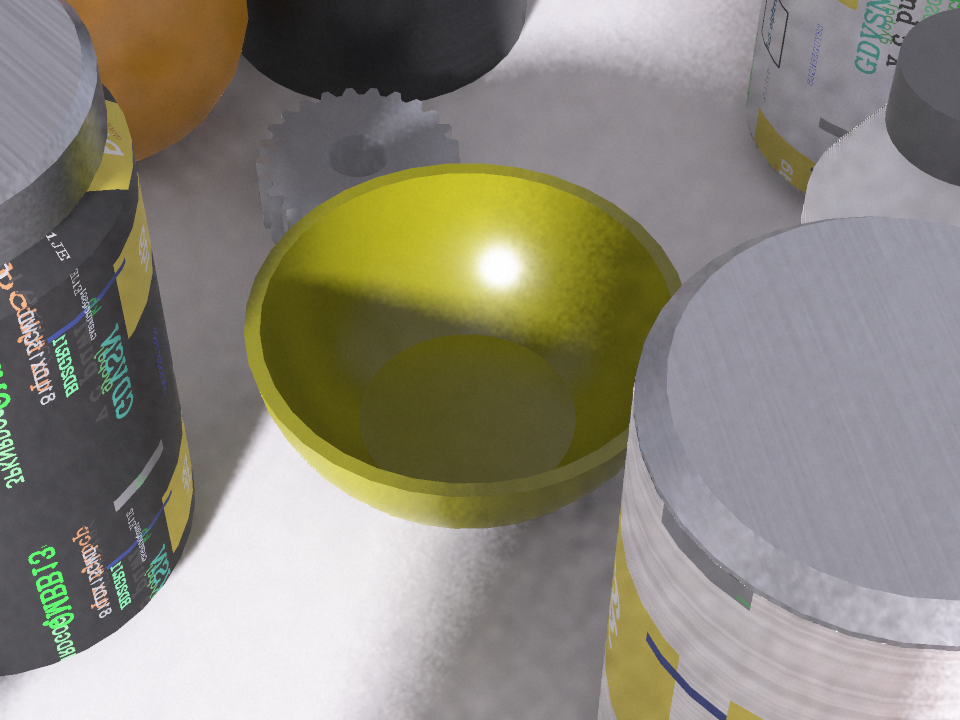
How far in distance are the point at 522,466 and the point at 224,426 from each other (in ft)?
0.21

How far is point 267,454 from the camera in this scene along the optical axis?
378 mm

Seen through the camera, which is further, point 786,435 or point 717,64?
point 717,64

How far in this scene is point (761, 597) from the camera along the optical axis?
23.2cm

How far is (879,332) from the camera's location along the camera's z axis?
0.25 metres

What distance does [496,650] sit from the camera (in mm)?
349

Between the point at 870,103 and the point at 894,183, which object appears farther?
the point at 870,103

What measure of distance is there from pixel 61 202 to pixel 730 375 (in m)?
0.10

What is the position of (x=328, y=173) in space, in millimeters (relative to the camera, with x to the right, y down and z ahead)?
(-34, -41, 410)

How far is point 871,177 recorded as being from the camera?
30.7 centimetres

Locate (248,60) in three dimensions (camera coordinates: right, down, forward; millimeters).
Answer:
(-57, -74, 458)

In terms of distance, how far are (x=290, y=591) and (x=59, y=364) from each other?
86 mm

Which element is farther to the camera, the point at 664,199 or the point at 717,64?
the point at 717,64

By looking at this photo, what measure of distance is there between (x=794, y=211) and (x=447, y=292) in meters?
0.09

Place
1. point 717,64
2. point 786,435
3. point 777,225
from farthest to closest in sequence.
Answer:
point 717,64 > point 777,225 > point 786,435

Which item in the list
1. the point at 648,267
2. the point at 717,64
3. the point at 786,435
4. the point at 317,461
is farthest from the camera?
the point at 717,64

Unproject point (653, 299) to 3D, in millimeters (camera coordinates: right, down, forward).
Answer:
(35, -12, 370)

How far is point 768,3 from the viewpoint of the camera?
0.41 meters

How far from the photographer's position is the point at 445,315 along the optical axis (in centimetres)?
39.4

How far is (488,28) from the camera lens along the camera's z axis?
44.5 centimetres

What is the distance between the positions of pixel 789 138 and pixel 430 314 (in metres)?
0.09

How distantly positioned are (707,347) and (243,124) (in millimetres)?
217

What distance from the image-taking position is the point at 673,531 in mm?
242
